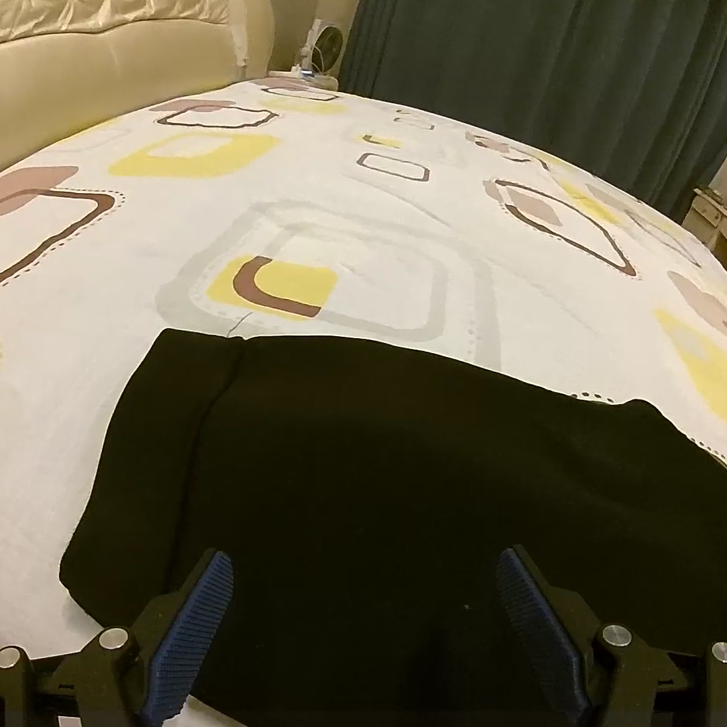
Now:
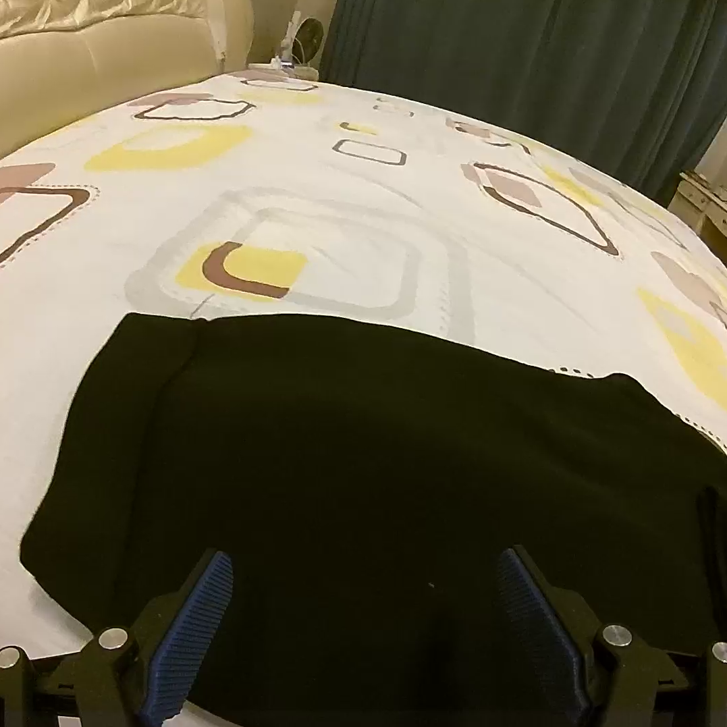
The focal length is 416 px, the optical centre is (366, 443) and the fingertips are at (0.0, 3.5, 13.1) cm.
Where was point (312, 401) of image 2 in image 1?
[355, 427]
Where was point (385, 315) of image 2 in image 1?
[417, 338]
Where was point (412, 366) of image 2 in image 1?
[447, 391]
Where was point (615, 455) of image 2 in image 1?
[633, 479]
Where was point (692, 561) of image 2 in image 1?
[702, 581]
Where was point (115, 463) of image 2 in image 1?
[158, 481]
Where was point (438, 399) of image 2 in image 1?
[472, 425]
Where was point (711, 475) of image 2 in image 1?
[722, 498]
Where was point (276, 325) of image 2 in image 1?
[315, 347]
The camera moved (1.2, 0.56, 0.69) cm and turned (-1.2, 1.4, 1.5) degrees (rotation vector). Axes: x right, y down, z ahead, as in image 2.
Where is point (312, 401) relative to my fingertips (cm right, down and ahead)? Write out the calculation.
In image 1: (355, 427)
Lens distortion: small
Without the rotation = (355, 427) rotated by (1.2, -1.4, -1.5) degrees = (344, 419)
Parallax in x = 344 - 312 = 32 px
Pixels from centre = 344 - 366 = -22 px
Depth = (focal length * move right - pixels from centre * move ahead) / parallax = (416 * 1.2 - (-22) * 0.69) / 32 = (499.2 - (-15.18)) / 32 = 514.38 / 32 = 16.1 cm
Right of the camera = (x - centre x) * depth / focal length = (312 - 366) * 16.1 / 416 = -2.1 cm
Down from the camera = (y - centre y) * depth / focal length = (401 - 443) * 16.1 / 416 = -1.6 cm
From the fingertips = (right, down, depth) - fingertips = (-2.1, -1.6, 16.1) - (0.0, 3.5, 13.1) = (-2.1, -5.1, 3.0) cm
If I closed now, would that point be between the fingertips? no
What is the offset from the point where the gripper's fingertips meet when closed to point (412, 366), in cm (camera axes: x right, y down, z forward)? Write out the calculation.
In image 1: (447, 391)
Lens distortion: small
Without the rotation = (447, 391) rotated by (1.2, -1.4, -1.5) degrees = (435, 380)
Parallax in x = 435 - 412 = 23 px
Pixels from centre = 435 - 366 = 69 px
Depth = (focal length * move right - pixels from centre * move ahead) / parallax = (416 * 1.2 - 69 * 0.69) / 23 = (499.2 - 47.61) / 23 = 451.59 / 23 = 19.6 cm
Right of the camera = (x - centre x) * depth / focal length = (412 - 366) * 19.6 / 416 = 2.2 cm
Down from the camera = (y - centre y) * depth / focal length = (366 - 443) * 19.6 / 416 = -3.6 cm
From the fingertips = (right, down, depth) - fingertips = (2.2, -3.6, 19.6) - (0.0, 3.5, 13.1) = (2.2, -7.1, 6.5) cm
If I closed now, would that point be between the fingertips? no
